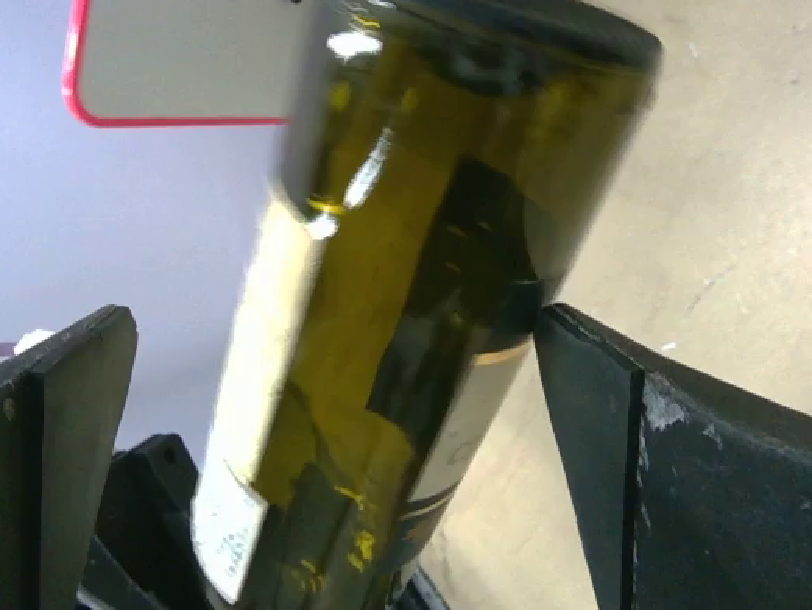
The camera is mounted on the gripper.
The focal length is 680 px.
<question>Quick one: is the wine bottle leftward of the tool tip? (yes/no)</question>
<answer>no</answer>
